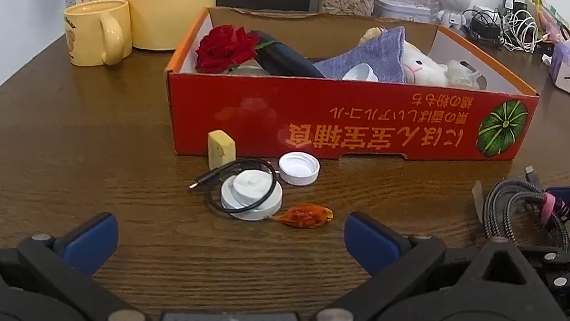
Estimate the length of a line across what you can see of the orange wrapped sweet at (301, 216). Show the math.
Real size ~ 3.8 cm
Edges: (274, 216), (333, 216)
Size in pixels = 333 - 274 = 59 px
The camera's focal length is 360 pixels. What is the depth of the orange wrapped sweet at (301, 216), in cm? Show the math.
Depth = focal length * real size / size in pixels = 360 * 3.8 / 59 = 23.2 cm
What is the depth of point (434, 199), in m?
0.23
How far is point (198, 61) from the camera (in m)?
0.31
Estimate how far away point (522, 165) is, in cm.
26.4
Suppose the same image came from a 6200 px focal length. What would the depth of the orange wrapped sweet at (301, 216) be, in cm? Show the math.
Depth = focal length * real size / size in pixels = 6200 * 3.8 / 59 = 399.3 cm
